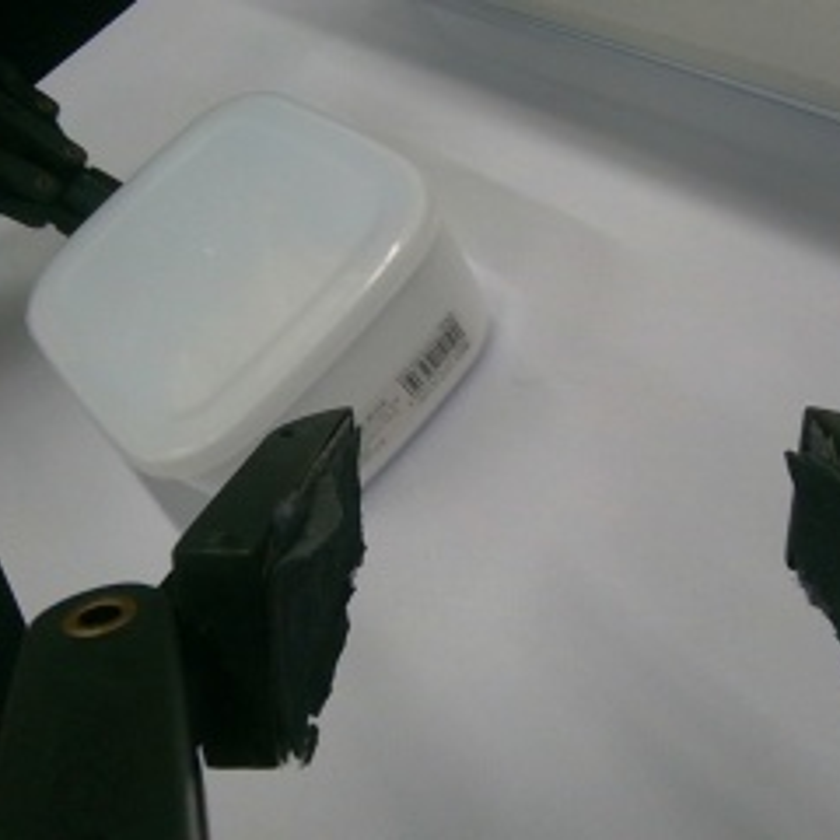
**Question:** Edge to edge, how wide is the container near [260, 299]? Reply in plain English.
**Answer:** The width across the container near [260, 299] works out to 0.108 meters.

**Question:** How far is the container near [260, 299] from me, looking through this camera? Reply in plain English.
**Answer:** Relative to the camera, the container near [260, 299] sits at a depth of 0.208 meters.

